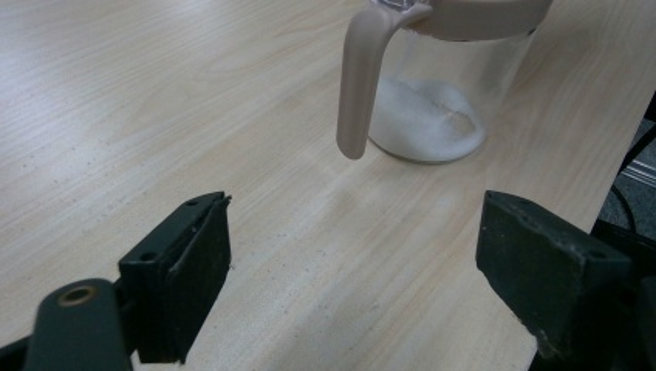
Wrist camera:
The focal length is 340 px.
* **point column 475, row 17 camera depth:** 0.126 m
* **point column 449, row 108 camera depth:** 0.168 m
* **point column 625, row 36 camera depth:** 0.291 m
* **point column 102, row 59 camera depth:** 0.262 m
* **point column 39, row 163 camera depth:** 0.192 m
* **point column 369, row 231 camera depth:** 0.168 m
